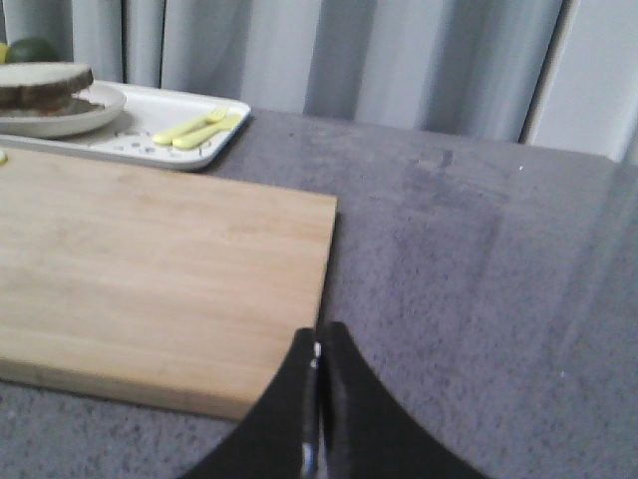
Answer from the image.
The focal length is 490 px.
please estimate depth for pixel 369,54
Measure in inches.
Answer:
28.2 in
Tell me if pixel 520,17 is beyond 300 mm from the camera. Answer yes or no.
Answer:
yes
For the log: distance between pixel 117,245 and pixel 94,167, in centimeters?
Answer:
13.7 cm
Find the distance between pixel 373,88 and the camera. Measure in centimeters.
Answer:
73.4 cm
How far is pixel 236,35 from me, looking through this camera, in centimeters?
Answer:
73.6 cm
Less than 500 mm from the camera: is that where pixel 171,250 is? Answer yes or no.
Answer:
yes
